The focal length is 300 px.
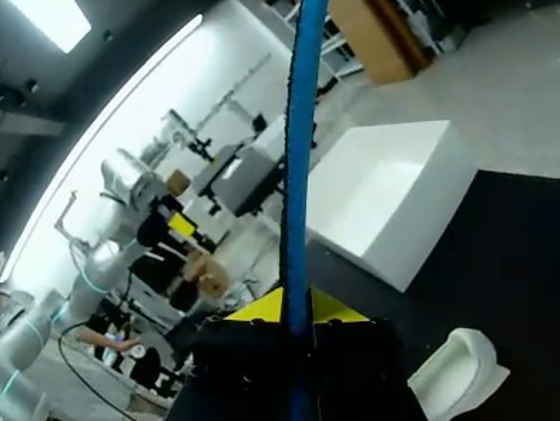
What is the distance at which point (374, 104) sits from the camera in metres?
3.188

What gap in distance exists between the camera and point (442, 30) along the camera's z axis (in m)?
2.499

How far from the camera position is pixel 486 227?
0.444 meters

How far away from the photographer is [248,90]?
15.073ft

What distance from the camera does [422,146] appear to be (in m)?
0.501

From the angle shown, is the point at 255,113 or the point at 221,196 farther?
the point at 255,113

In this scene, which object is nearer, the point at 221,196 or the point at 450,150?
the point at 450,150

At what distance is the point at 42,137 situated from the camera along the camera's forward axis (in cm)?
378.0

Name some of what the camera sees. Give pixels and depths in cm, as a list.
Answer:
- shoe [459,371]: 29.5 cm

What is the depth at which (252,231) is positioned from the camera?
341.9cm

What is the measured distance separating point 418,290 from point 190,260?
12.575 feet

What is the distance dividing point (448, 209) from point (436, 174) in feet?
0.265

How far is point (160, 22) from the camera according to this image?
12.924 feet

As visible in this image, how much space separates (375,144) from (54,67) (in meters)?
4.319

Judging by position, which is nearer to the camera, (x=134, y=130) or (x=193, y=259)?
(x=193, y=259)

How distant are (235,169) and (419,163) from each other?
1979mm

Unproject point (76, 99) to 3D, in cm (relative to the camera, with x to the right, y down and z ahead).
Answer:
(-335.4, -169.5, 384.7)

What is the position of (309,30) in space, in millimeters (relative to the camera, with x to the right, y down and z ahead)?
(8, -51, 75)
